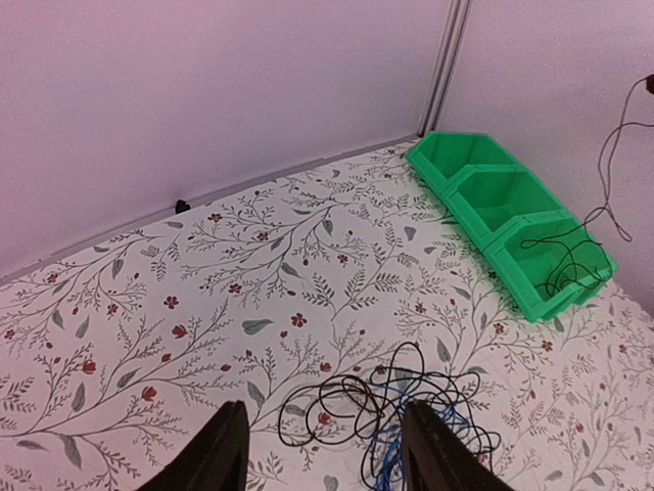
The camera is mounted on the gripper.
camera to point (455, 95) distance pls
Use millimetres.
about 685 mm
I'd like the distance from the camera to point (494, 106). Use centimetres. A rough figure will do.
about 62 cm
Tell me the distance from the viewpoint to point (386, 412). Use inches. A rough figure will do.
about 12 in
